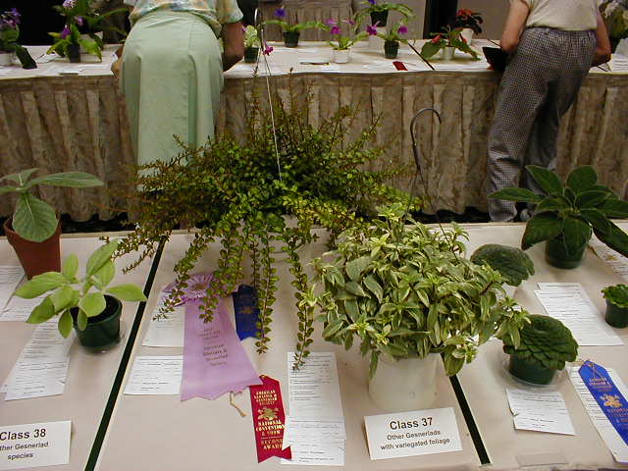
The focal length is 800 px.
Calculate the distance from the red ribbon at pixel 268,419 to the black plastic pot at pixel 101,327. In m, please. A rough figure will do.
0.4m

Calculate the distance from the checkered trousers at pixel 534,108 to the white entry card at pixel 412,433. In m, please. A rough figure will do.
2.3m

Calculate the distance from the blue ribbon at pixel 245,311 to the white flower pot at pixel 404,384. In m, please. A rough figure will do.
0.5m

